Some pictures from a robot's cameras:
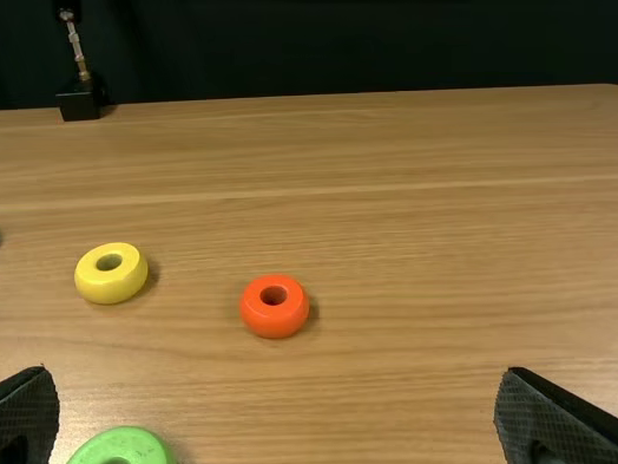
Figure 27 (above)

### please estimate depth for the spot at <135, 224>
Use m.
Close to 0.379 meters.

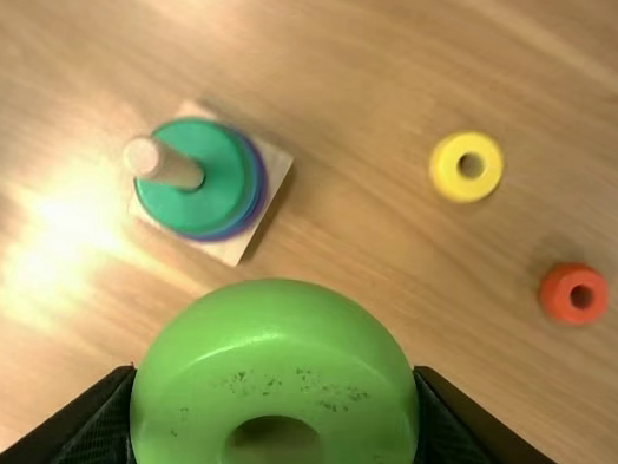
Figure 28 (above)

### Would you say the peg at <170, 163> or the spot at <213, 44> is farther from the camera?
The spot at <213, 44> is farther.

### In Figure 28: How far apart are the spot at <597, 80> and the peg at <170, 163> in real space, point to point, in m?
Estimated: 0.327 meters.

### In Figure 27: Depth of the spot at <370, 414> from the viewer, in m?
About 0.247 meters.

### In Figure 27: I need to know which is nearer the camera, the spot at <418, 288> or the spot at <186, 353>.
The spot at <186, 353> is closer to the camera.

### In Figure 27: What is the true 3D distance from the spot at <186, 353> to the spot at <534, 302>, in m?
Just about 0.227 meters.

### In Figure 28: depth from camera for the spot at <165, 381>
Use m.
Depth: 0.073 meters.

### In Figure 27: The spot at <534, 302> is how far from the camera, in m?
The depth is 0.313 meters.

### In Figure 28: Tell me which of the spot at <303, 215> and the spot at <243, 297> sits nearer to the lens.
The nearer one is the spot at <243, 297>.

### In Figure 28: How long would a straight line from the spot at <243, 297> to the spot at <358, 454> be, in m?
Looks like 0.034 meters.

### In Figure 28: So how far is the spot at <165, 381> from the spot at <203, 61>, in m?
Estimated: 0.285 meters.

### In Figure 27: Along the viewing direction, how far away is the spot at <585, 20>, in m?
It's 0.629 meters away.

